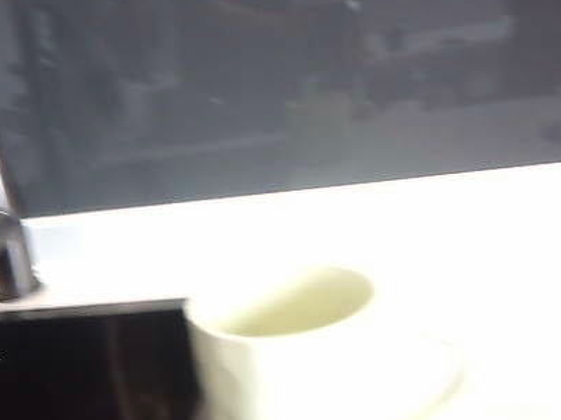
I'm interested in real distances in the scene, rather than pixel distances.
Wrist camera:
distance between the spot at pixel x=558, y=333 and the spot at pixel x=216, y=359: 0.250 meters
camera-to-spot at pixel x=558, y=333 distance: 0.412 meters
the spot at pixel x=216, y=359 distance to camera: 0.263 meters
